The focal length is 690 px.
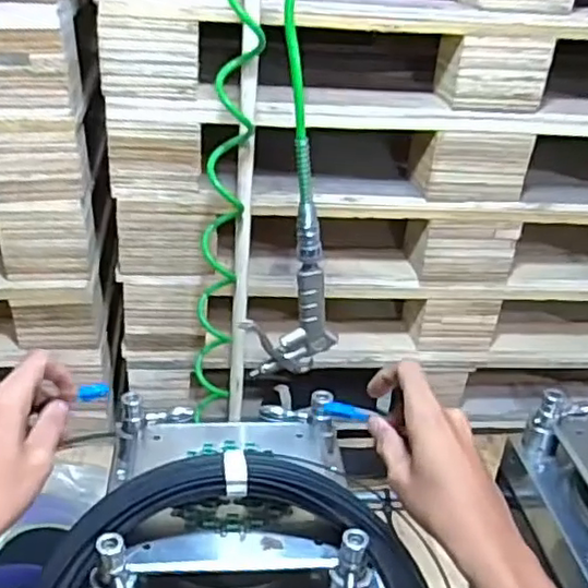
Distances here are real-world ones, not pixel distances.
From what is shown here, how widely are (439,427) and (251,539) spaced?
16.8cm

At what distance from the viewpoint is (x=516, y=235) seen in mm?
1070

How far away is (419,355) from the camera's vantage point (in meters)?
1.132

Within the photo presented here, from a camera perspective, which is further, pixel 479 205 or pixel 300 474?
pixel 479 205

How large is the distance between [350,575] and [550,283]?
0.766m

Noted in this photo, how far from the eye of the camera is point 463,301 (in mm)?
1107

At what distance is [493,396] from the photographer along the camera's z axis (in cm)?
130.8

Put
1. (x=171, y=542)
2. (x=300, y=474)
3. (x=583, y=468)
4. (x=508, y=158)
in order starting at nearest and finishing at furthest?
(x=171, y=542)
(x=300, y=474)
(x=583, y=468)
(x=508, y=158)

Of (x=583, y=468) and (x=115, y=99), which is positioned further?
(x=115, y=99)

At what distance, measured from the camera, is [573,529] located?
0.603 metres

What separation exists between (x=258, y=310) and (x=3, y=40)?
49.5 cm

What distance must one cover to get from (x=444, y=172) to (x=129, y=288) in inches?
19.05

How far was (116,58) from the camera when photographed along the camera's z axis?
90.9 centimetres

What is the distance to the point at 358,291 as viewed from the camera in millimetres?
1127

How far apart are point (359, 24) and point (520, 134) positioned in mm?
273

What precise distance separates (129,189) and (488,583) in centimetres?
73.8

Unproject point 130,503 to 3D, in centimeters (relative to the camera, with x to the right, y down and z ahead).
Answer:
(-12.2, 15.7, 49.8)

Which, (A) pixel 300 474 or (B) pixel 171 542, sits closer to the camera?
(B) pixel 171 542

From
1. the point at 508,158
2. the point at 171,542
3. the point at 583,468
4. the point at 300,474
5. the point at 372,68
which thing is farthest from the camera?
the point at 372,68

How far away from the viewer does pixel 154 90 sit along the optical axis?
3.055ft

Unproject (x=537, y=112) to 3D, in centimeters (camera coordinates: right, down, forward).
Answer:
(33.1, -24.2, 100.8)

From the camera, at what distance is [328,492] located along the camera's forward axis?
542 mm

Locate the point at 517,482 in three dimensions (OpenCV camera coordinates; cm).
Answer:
(22.6, 19.3, 69.8)
